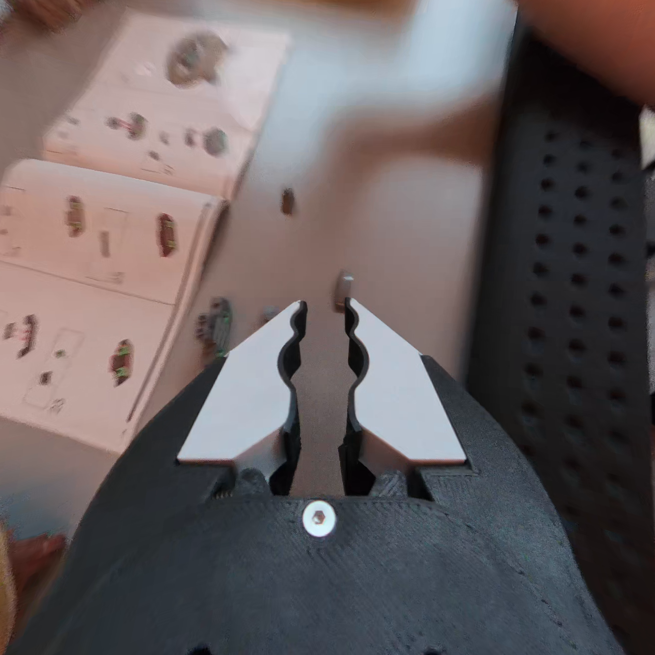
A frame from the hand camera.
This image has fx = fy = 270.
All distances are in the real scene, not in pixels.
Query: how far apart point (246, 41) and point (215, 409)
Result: 14.1 in
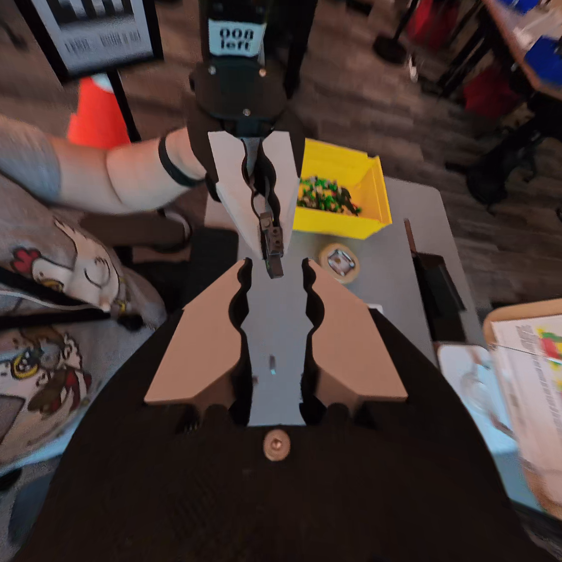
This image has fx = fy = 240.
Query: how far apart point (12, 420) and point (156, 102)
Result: 76.3 in
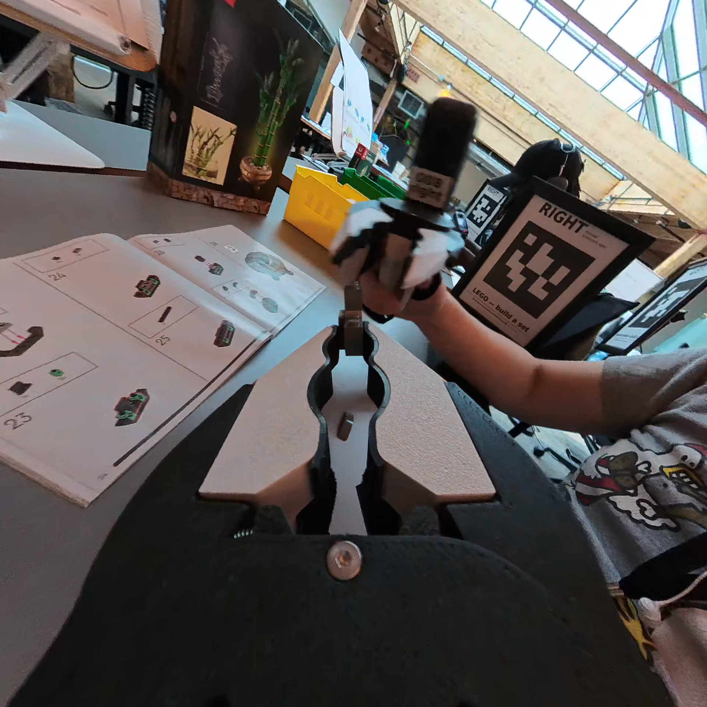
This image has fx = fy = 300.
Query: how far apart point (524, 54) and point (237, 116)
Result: 256.8 in
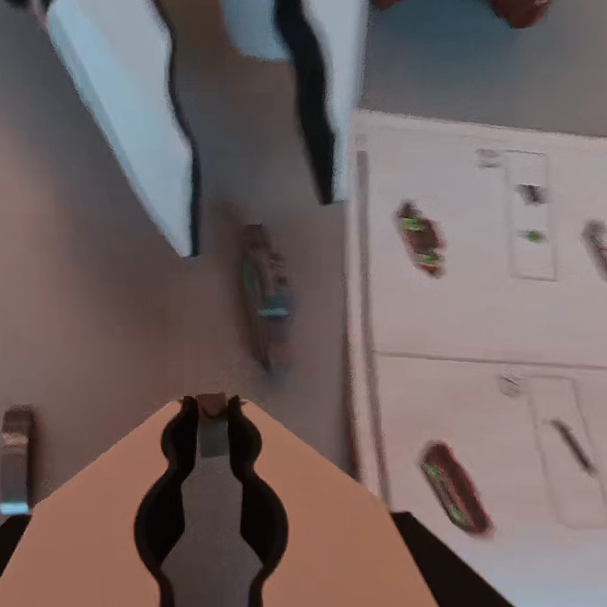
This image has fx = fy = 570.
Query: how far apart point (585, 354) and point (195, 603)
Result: 6.5 in
